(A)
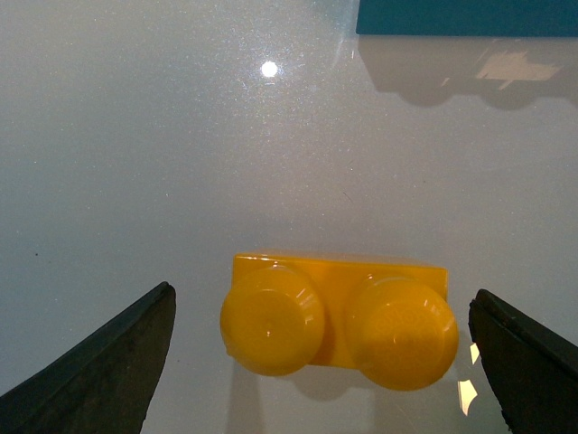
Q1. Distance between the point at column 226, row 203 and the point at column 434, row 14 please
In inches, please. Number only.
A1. 4.1

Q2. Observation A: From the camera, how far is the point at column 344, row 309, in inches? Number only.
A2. 3.7

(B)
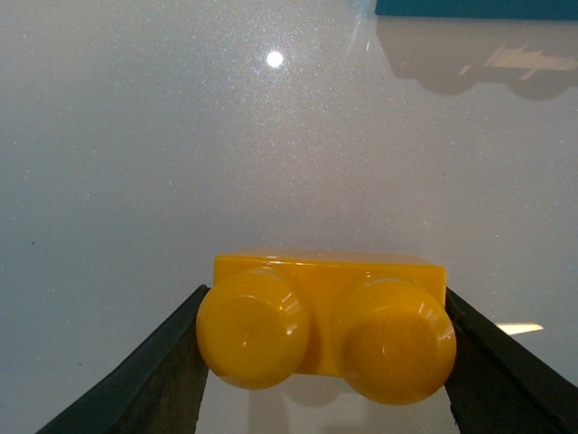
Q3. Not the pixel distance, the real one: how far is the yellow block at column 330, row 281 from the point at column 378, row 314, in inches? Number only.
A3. 0.7

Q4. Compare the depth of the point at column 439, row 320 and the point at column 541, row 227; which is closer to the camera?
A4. point at column 439, row 320

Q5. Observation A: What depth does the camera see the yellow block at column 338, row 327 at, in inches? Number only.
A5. 3.8

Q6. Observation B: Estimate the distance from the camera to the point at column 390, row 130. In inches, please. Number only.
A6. 5.3

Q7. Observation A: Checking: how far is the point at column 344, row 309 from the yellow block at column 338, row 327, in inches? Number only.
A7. 0.3

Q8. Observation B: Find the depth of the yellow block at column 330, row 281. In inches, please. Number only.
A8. 3.4

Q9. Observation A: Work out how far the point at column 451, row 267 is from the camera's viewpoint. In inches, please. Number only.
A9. 5.4

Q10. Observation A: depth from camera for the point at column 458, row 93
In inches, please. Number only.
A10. 5.6

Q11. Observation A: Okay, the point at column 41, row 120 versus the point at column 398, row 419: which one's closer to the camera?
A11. point at column 398, row 419

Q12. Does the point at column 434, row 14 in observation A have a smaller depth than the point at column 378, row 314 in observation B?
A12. No

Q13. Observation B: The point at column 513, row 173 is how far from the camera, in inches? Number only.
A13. 5.1

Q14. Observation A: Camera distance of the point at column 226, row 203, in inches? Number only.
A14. 5.8

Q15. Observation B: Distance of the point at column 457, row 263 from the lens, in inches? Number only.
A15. 5.1

